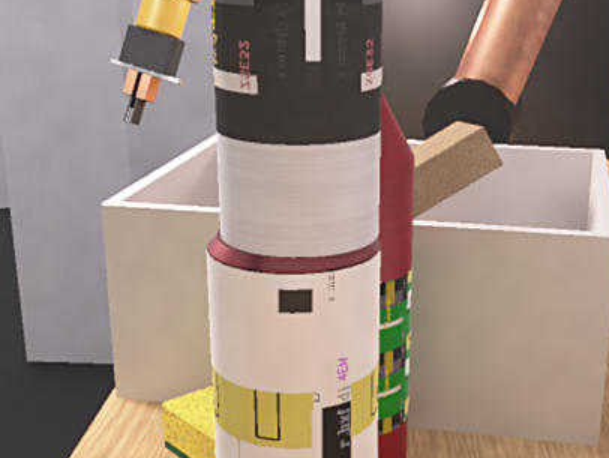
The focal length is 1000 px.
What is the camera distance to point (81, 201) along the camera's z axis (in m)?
2.636

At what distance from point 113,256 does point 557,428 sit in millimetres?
379

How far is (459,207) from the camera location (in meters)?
1.029

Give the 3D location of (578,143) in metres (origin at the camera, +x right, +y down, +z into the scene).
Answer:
(0.471, -0.147, 1.701)

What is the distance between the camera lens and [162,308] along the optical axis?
2.677ft

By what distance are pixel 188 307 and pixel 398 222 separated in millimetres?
225

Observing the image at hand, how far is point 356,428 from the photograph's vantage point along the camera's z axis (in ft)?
1.240

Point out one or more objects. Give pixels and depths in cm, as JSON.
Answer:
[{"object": "can", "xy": [294, 394], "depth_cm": 36.3}]

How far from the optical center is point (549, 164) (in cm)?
99.4

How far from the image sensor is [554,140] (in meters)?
1.704

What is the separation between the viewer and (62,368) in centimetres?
274.7

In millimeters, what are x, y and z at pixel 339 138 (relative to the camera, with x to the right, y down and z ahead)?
(12, -31, 344)

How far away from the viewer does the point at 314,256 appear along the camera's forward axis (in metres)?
0.353
